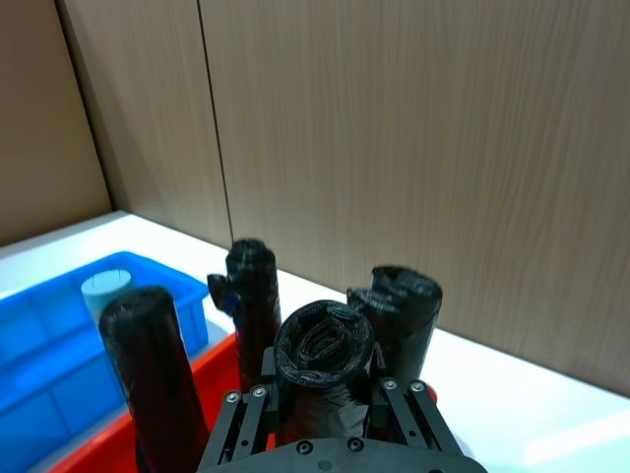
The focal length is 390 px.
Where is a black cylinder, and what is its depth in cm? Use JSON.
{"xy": [325, 344], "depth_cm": 14.3}
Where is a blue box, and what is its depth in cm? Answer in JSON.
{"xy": [60, 386], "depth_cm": 31.2}
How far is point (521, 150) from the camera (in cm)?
33.6
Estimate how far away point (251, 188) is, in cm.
58.0
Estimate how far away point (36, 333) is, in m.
0.440
